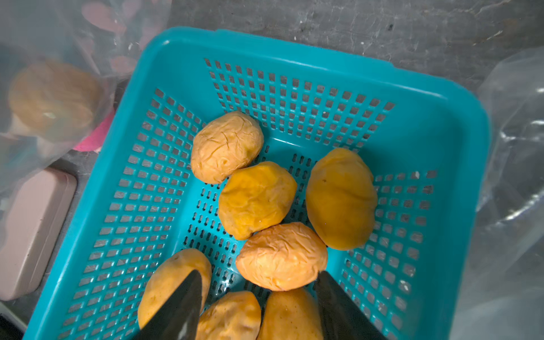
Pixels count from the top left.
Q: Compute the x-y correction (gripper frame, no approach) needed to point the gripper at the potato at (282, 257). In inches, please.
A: Right: 0.6 in, down: 1.9 in
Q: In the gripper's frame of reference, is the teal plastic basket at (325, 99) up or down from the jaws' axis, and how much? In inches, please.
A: Up: 2.6 in
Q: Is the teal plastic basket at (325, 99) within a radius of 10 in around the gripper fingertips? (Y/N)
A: Y
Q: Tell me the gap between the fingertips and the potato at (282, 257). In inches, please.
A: Approximately 2.9 in
